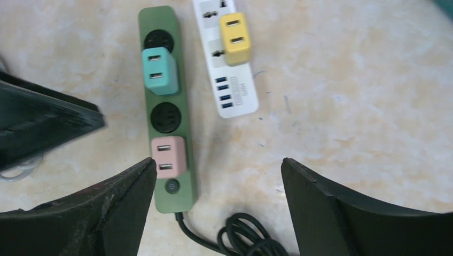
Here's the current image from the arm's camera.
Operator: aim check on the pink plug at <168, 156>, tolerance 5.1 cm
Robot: No.
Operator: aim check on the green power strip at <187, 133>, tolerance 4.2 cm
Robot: No.
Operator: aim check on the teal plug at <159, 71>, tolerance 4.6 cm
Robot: No.
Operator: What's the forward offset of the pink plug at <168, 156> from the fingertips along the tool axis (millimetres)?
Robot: Along the gripper's pointing direction, the pink plug at <168, 156> lies ahead of the fingertips by 44 mm.
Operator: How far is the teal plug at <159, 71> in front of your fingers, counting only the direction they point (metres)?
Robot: The forward distance from the fingertips along the gripper's axis to the teal plug at <159, 71> is 0.110 m.
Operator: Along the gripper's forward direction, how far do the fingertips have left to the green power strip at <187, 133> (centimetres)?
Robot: The approach-axis offset between the TCP and the green power strip at <187, 133> is 9.1 cm.
